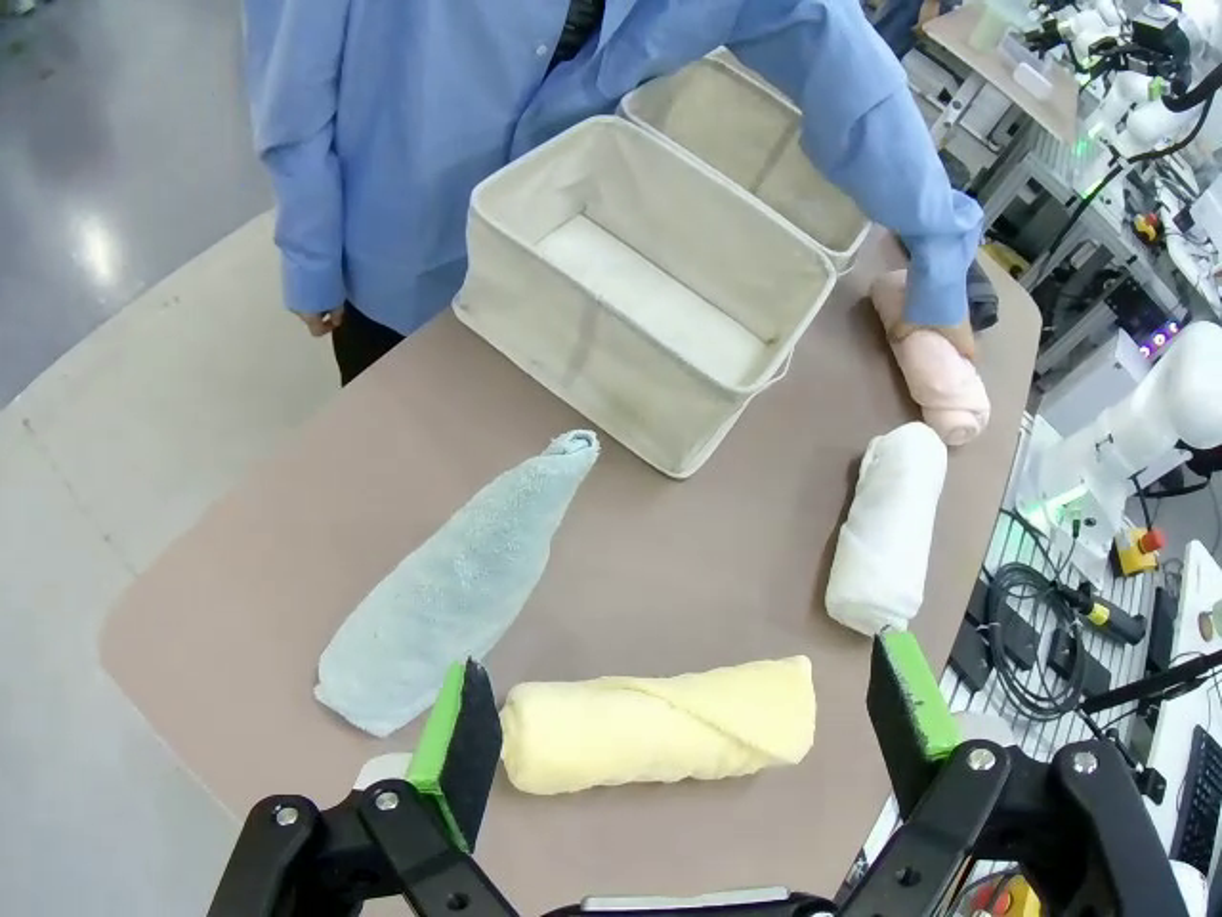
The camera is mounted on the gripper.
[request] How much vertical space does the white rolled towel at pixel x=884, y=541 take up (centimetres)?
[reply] 8.2
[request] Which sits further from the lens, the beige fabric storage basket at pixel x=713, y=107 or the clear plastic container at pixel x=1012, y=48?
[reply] clear plastic container
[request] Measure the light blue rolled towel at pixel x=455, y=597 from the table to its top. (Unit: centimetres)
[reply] 19.6
